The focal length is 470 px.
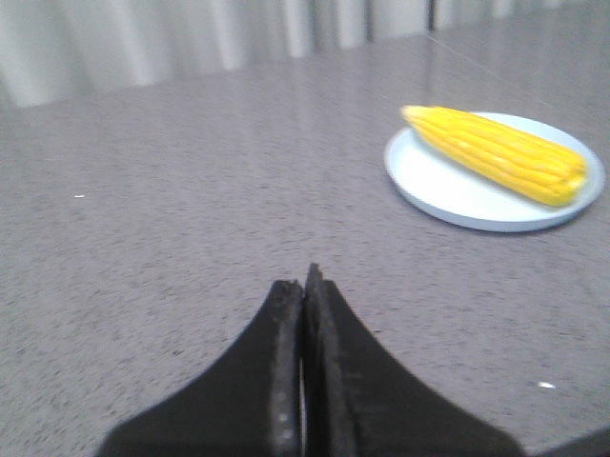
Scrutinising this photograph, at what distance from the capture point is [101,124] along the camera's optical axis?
613 millimetres

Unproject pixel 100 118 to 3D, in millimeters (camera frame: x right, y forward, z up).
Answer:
(-273, 627, 118)

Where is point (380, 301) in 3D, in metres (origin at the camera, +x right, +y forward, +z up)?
(0.054, 0.335, -0.067)

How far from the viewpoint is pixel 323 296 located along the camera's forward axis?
0.109 m

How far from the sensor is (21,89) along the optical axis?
0.664m

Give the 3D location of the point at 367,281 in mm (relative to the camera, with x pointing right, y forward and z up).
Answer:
(46, 352, -56)

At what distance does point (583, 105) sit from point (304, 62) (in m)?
0.387

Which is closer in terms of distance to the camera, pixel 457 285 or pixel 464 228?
pixel 457 285

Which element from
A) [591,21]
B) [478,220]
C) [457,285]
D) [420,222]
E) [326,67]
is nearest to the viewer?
[457,285]

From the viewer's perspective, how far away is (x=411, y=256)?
1.209 ft

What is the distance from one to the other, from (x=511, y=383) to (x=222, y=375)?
10.02 inches

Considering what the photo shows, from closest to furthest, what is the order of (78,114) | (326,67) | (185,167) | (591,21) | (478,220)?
(478,220) < (185,167) < (78,114) < (326,67) < (591,21)

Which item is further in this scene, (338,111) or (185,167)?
(338,111)

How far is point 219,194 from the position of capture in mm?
459

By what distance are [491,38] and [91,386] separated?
72.1 cm

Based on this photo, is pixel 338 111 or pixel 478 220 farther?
pixel 338 111

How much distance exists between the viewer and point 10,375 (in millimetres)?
312

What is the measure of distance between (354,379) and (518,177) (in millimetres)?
367

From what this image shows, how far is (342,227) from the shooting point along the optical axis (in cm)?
40.4

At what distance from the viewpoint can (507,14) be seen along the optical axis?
0.827 meters

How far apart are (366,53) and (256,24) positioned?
17.5 cm

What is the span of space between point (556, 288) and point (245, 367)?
316 millimetres

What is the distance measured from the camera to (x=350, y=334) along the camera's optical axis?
3.60 inches
